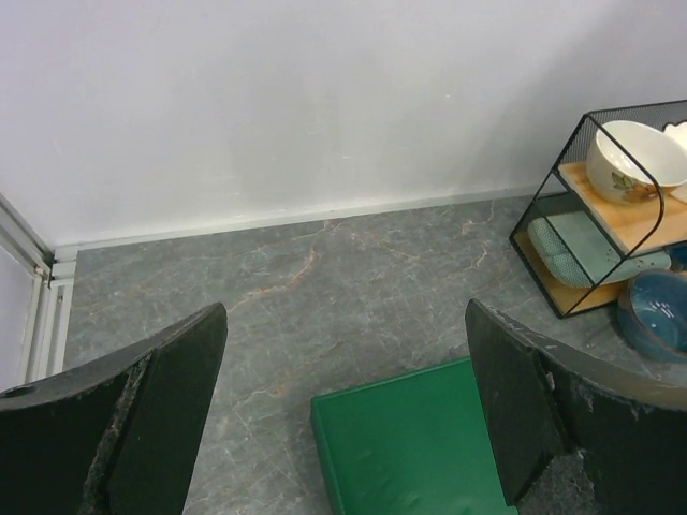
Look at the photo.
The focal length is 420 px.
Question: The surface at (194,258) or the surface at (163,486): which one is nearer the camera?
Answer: The surface at (163,486).

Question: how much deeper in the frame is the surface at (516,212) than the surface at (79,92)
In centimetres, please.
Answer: ~29.1 cm.

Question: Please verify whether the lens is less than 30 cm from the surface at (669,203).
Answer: No.

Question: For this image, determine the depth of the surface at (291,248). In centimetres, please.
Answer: ~65.6 cm.

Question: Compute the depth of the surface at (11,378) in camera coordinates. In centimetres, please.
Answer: ~51.8 cm.

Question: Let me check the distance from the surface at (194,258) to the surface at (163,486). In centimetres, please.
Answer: ~56.5 cm.

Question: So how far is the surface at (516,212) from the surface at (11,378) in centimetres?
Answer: ~78.8 cm.

